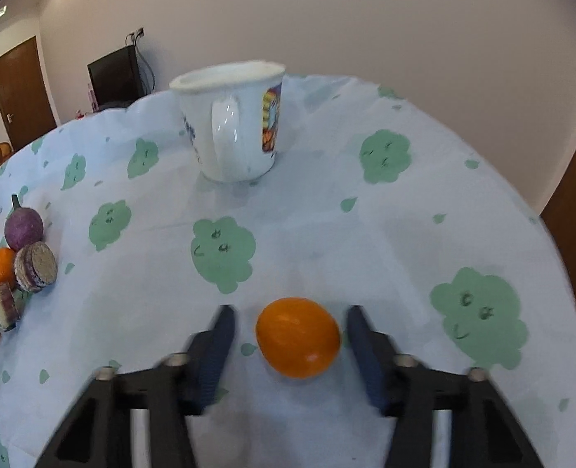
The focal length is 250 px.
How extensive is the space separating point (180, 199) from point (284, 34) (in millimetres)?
1085

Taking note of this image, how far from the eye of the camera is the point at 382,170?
18.6 cm

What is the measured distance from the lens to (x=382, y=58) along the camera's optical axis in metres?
0.780

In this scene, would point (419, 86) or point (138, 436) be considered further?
point (419, 86)

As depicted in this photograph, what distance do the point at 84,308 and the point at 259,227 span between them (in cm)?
14.4

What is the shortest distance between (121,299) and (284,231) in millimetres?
122

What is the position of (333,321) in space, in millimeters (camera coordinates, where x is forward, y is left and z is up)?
(106, -20, -38)

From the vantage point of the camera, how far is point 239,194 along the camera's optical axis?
20.9cm

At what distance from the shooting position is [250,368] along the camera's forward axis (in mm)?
114

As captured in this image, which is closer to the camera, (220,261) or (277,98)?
(220,261)

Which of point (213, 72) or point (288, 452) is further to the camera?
point (213, 72)

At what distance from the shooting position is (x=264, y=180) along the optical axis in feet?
0.728

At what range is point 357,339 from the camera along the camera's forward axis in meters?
0.096

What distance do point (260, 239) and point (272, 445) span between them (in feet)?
0.418

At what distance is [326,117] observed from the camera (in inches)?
10.15

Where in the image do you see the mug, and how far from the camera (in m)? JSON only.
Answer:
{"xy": [235, 122], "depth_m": 0.153}

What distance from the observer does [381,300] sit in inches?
5.28

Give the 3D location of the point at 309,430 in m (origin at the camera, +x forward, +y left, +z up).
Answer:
(0.091, -0.010, -0.091)
